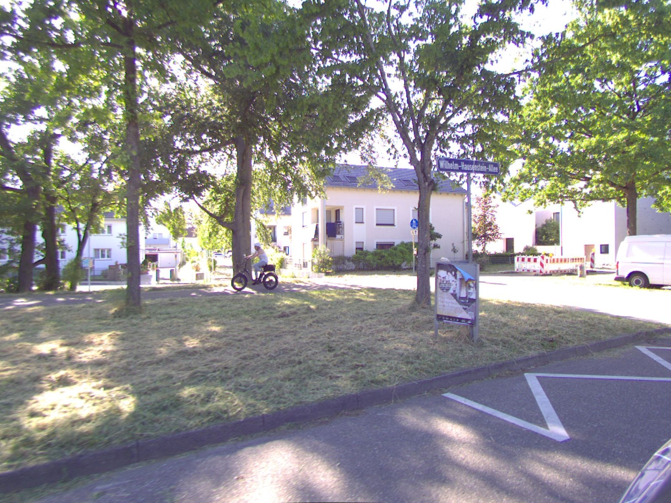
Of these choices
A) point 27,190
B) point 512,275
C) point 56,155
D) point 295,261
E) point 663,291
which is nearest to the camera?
point 663,291

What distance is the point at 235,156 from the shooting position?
19.7 meters

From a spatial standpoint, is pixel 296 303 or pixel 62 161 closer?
pixel 296 303

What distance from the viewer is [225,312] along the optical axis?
853 cm

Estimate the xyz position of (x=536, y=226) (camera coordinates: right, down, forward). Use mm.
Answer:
(26094, -3097, 54236)

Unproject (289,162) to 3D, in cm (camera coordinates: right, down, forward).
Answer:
(-225, -423, 2037)

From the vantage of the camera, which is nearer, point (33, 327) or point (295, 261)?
point (33, 327)

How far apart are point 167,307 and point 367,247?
980 inches

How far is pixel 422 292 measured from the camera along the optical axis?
8963mm

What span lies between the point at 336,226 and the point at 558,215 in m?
39.0

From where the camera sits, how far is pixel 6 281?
17590mm

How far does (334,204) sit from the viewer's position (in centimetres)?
3594

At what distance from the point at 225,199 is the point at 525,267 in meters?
18.7

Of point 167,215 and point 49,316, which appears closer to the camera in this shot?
point 49,316

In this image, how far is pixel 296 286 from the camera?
1578 cm

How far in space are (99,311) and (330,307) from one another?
510 centimetres

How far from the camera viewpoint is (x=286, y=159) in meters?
20.7

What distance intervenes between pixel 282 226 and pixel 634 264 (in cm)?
4815

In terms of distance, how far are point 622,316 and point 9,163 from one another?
70.4 ft

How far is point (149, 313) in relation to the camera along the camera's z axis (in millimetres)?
8598

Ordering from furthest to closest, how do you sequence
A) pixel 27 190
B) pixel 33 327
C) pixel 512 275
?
pixel 512 275 > pixel 27 190 > pixel 33 327

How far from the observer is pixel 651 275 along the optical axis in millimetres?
16139

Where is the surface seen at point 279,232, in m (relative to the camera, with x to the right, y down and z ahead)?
(-8.14, -2.73, 60.31)
